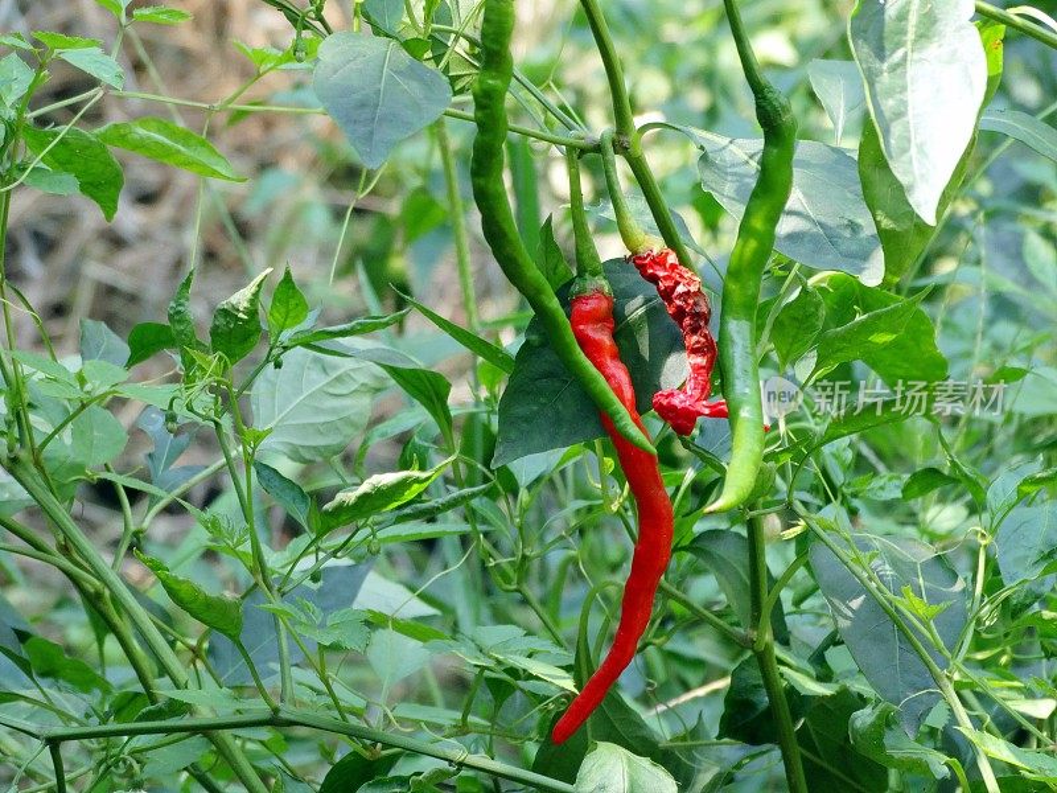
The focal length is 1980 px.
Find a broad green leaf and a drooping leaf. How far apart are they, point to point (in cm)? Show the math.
Broad green leaf: pixel (879, 628), depth ≈ 67.3 cm
Drooping leaf: pixel (169, 146), depth ≈ 71.9 cm
Offset across the image ≈ 30.1 cm
Depth offset = 71.9 - 67.3 = 4.6 cm
Total distance = sqrt(offset across the image^2 + depth offset^2) = sqrt(30.1^2 + 4.6^2) = 30.4 cm
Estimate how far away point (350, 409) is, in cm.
78.5
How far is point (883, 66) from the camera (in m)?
0.587
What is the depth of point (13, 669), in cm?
73.2
